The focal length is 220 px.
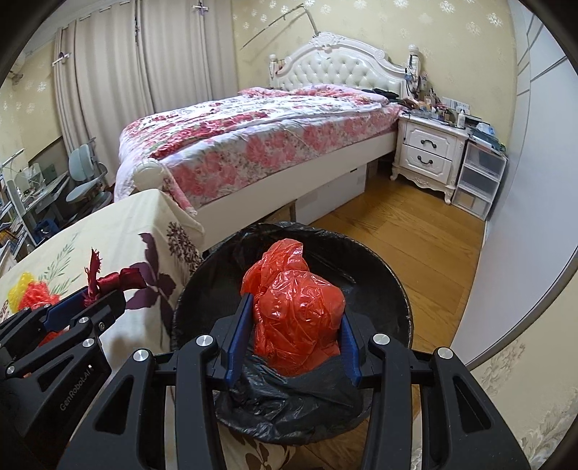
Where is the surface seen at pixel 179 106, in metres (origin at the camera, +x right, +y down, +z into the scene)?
(-1.447, -1.767, 2.196)

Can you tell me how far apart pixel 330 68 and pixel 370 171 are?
1.27m

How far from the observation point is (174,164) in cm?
55.3

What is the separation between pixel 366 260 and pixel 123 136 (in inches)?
78.46

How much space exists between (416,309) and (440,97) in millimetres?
1710

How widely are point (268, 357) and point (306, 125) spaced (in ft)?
2.96

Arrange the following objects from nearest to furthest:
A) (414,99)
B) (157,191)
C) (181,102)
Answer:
(157,191)
(414,99)
(181,102)

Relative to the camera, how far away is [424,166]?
1345 mm

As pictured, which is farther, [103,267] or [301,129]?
[301,129]

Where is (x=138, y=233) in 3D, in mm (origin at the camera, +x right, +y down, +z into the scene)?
(-198, -13, 238)

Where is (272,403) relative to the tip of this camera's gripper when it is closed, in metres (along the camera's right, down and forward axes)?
(-0.021, 0.127, 0.054)

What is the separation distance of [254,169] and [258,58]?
2864 millimetres

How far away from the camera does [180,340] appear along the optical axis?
8.07 inches

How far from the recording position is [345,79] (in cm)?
169.1

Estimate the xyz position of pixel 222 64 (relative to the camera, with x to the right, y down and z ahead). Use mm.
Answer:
(-962, -2495, 2228)

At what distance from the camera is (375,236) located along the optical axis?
1.15 metres

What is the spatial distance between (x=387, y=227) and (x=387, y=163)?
0.86 metres

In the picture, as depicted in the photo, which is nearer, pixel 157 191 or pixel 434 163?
pixel 157 191

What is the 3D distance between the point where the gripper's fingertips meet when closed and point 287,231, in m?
0.20

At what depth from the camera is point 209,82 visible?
2.27 metres

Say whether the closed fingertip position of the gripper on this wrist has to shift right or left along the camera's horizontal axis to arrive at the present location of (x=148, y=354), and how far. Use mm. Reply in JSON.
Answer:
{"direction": "left", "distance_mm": 54}

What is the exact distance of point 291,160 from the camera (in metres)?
0.86

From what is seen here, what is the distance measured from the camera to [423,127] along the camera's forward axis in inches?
46.81

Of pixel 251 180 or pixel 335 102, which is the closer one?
pixel 251 180

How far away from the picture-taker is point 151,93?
1.83 meters

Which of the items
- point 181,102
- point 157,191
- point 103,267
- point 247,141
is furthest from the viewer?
point 181,102

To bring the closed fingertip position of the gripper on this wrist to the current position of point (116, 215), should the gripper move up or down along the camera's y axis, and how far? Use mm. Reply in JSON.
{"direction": "up", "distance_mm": 82}
